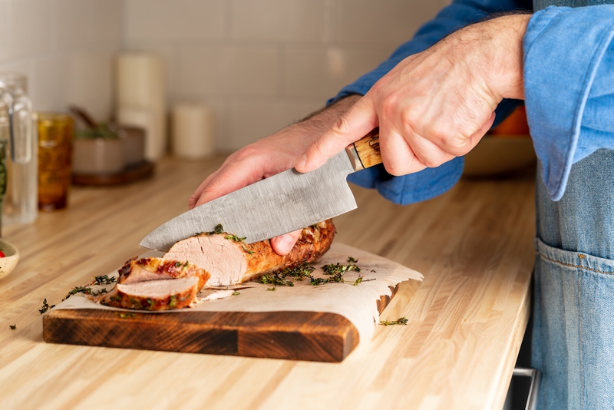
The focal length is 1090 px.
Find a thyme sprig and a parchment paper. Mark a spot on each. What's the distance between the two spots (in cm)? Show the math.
Thyme sprig: pixel (339, 269), depth ≈ 96.2 cm
Parchment paper: pixel (298, 292), depth ≈ 90.2 cm
Gap across the image ≈ 3.9 cm
Depth gap = 96.2 - 90.2 = 6.0 cm
Straight-line distance = √(gap across the image² + depth gap²) = √(3.9² + 6.0²) = 7.2 cm
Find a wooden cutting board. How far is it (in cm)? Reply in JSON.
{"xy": [249, 317], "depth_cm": 84.9}
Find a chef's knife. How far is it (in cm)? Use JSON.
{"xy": [276, 202], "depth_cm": 93.7}
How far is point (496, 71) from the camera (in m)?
0.83
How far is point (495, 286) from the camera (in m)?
1.01
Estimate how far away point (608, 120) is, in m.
0.82
